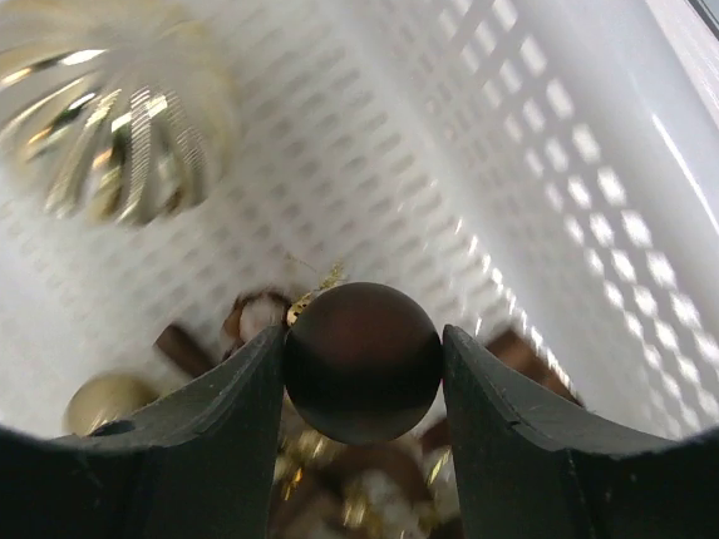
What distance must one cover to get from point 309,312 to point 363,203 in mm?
78

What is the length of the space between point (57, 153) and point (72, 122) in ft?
0.036

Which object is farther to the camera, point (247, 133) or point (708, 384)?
point (247, 133)

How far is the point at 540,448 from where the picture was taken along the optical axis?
6.0 centimetres

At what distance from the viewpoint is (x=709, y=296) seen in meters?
0.167

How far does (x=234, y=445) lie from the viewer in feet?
0.277

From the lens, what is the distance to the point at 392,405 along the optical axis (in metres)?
0.133

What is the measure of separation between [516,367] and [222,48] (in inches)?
6.69

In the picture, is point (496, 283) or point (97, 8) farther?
point (496, 283)

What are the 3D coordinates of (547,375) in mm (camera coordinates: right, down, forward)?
(77, 43, 199)

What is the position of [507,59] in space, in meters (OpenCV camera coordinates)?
(0.050, -0.071, 0.166)

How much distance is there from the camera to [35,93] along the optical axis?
0.148 metres

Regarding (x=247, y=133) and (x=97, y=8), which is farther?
(x=247, y=133)

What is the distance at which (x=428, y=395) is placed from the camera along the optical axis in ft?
0.453

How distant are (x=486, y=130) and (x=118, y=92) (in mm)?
120

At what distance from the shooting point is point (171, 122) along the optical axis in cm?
15.5

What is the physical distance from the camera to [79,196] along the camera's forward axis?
0.157 m
